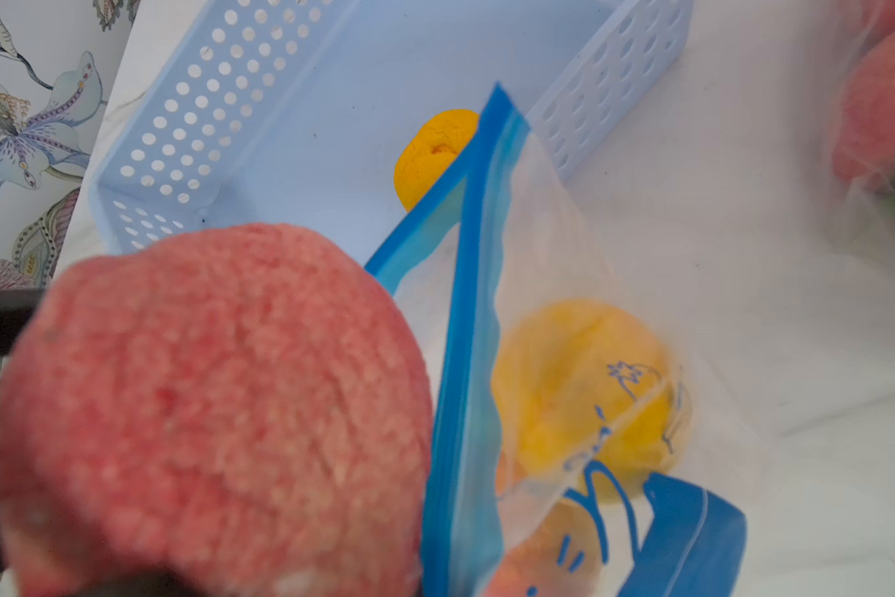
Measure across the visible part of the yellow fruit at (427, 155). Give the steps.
Real span ≈ 5.4 cm
Edge pixels: (397, 194), (465, 110)
Span in the image = sqrt((465 - 397)^2 + (194 - 110)^2) = 108 px
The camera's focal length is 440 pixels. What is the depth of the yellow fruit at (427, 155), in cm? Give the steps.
Distance from the camera = focal length * real span / span in the image = 440 * 5.4 / 108 = 22.0 cm
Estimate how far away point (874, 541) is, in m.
0.17
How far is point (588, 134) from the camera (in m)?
0.22
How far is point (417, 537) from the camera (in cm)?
7.1
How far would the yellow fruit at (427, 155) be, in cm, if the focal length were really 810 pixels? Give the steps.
Distance from the camera = focal length * real span / span in the image = 810 * 5.4 / 108 = 40.5 cm
